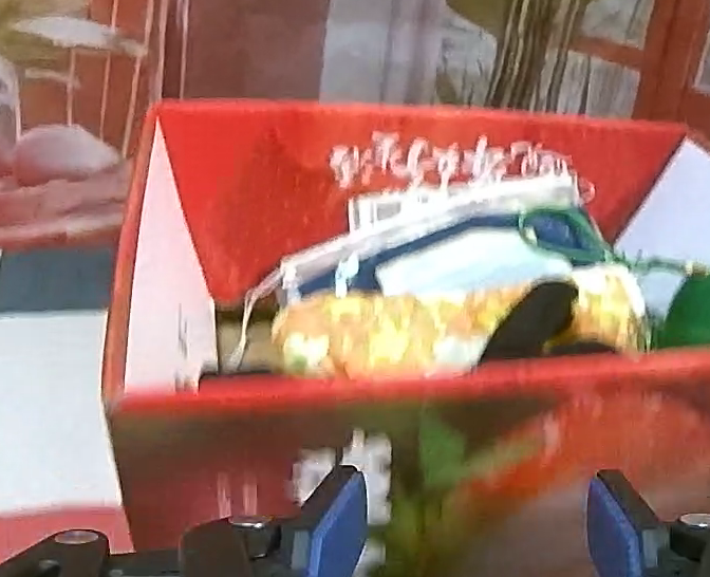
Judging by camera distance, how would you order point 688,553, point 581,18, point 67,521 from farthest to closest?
1. point 581,18
2. point 67,521
3. point 688,553

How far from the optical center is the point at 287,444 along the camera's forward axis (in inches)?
7.49

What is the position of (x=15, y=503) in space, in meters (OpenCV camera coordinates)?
(-0.146, 0.089, 0.304)

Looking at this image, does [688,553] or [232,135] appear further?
[232,135]

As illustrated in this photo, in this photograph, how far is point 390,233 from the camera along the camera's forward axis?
39.0 centimetres

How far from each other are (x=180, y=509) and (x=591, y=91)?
549 mm

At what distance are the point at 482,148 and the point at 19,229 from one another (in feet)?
1.27

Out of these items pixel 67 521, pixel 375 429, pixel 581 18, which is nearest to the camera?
pixel 375 429

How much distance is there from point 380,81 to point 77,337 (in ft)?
1.03

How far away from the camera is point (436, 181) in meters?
0.40

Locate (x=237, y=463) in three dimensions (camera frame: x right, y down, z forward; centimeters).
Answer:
(-3.0, 4.2, 19.0)

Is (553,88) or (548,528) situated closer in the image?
(548,528)

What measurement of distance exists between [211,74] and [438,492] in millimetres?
436

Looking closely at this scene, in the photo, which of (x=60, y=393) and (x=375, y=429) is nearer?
(x=375, y=429)

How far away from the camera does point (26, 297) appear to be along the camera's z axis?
1.426 feet

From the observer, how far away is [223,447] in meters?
0.19

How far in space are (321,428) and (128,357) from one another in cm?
5.2

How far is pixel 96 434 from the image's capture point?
0.34 metres

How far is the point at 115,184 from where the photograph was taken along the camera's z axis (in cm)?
59.6

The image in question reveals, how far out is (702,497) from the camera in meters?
0.24

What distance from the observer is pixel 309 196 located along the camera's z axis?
15.28 inches

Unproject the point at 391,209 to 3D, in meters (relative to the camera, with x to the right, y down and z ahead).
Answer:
(0.018, -0.040, 0.399)

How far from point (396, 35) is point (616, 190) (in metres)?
0.24
